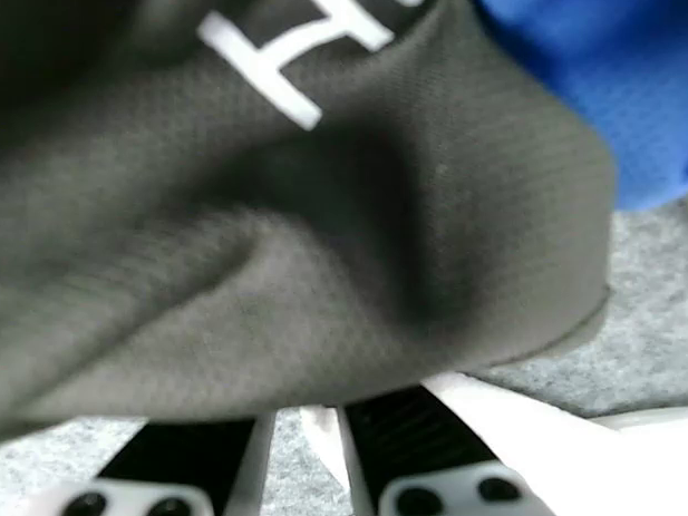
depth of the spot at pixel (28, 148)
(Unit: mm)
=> Maybe 60 mm.
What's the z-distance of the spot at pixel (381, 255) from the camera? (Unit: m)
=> The camera is 0.072 m from the spot at pixel (381, 255).
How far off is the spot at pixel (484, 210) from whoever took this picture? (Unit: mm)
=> 71 mm from the camera.
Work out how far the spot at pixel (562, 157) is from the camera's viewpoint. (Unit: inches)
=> The camera is 2.9 in from the spot at pixel (562, 157).
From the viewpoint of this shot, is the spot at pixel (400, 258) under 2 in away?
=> no
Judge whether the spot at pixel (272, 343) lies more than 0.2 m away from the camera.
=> no
